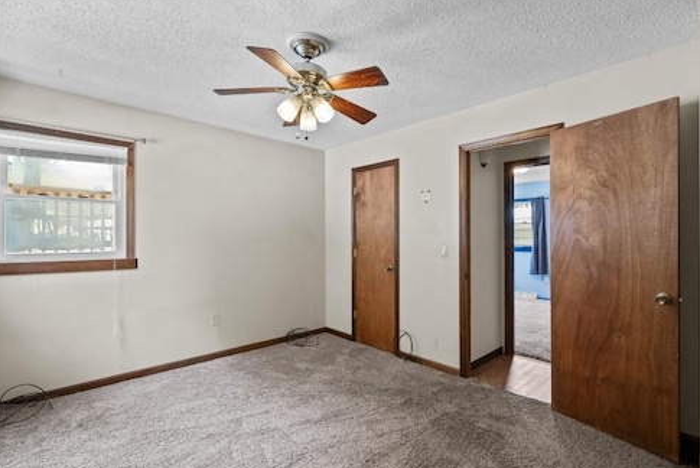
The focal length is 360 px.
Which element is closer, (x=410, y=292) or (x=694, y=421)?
(x=694, y=421)

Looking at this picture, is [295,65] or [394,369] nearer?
[295,65]

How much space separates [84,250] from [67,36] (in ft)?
5.51

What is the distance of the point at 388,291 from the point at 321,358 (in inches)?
39.4

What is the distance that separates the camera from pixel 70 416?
8.24 feet

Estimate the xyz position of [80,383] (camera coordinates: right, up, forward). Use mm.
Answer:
(-2165, -1215, 2930)

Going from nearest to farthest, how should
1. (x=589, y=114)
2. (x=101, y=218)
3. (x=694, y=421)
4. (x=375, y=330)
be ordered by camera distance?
(x=694, y=421)
(x=589, y=114)
(x=101, y=218)
(x=375, y=330)

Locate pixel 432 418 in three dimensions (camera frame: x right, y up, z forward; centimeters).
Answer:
(57, -128, 239)

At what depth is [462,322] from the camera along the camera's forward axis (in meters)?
3.17

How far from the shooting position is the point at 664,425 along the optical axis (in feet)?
6.16

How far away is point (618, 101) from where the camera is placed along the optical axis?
235cm

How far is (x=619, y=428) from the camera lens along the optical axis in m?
2.07

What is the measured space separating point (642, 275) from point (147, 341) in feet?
12.6

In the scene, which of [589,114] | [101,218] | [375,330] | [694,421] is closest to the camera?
[694,421]

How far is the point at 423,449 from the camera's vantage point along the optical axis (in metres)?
2.01

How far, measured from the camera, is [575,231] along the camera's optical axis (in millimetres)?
2337

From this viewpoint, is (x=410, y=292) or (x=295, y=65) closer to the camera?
(x=295, y=65)

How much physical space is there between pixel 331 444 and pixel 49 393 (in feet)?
7.54

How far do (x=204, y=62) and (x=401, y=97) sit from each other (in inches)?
57.6

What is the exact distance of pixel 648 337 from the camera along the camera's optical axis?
1.97 meters

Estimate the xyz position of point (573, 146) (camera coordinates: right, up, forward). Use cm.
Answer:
(149, 57, 236)

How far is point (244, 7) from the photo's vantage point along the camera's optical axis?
1.87m

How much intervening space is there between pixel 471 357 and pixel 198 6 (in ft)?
10.7
